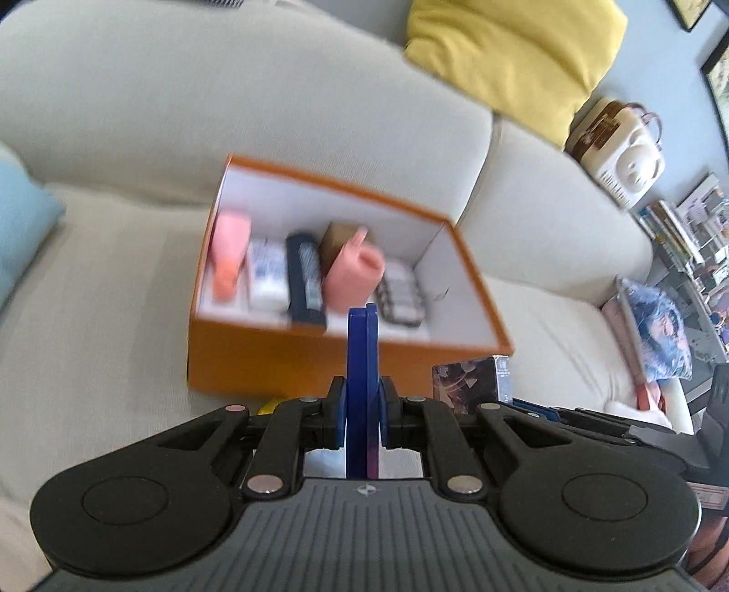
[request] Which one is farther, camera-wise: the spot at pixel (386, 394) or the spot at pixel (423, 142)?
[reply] spot at pixel (423, 142)
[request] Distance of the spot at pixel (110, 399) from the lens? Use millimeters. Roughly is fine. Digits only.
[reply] 229
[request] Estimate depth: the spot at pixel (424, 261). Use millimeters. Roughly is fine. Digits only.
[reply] 485
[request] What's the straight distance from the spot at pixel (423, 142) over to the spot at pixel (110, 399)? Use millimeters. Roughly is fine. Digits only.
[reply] 505
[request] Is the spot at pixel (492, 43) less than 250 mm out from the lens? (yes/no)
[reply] No.
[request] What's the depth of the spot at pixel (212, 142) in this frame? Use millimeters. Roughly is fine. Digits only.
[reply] 382
